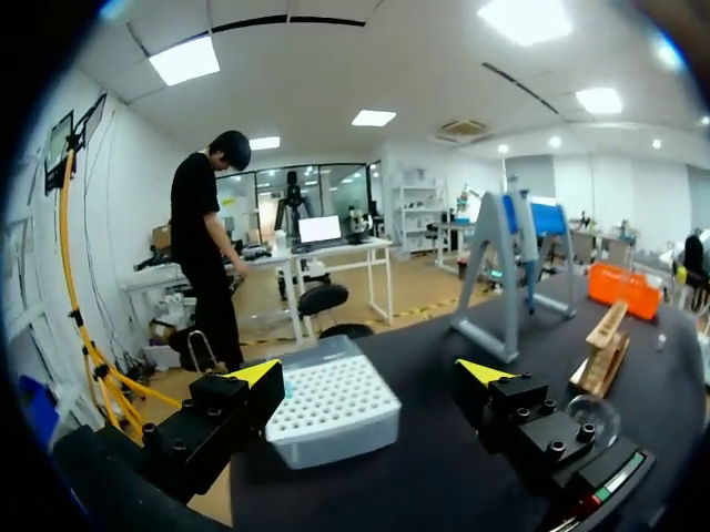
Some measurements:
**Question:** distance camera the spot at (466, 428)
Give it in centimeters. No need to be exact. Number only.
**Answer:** 22

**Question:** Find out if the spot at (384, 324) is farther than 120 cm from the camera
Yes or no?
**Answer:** Yes

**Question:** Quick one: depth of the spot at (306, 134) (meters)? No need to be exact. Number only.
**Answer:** 3.80

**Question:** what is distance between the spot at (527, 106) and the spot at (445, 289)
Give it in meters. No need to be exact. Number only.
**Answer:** 3.02

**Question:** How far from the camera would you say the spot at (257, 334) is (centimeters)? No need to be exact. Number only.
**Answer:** 204

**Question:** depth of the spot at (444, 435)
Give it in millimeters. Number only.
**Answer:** 217

